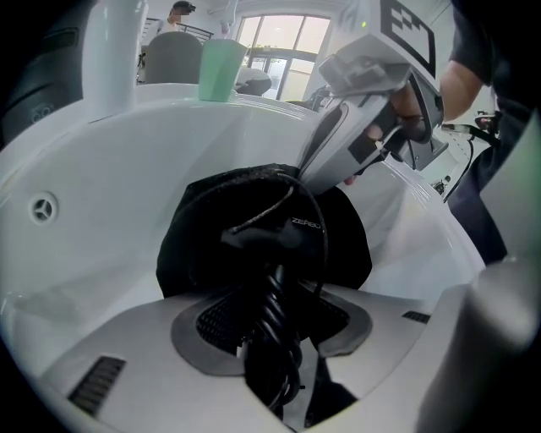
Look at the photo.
sensor-to-surface at x=383, y=178 distance: 0.154 m
nearer item, the surface at x=280, y=123 vs the surface at x=205, y=135: The surface at x=205, y=135
estimated 3D distance, the surface at x=176, y=160 to the surface at x=358, y=186: 0.256 m
the surface at x=197, y=150 camera distance: 0.141 m
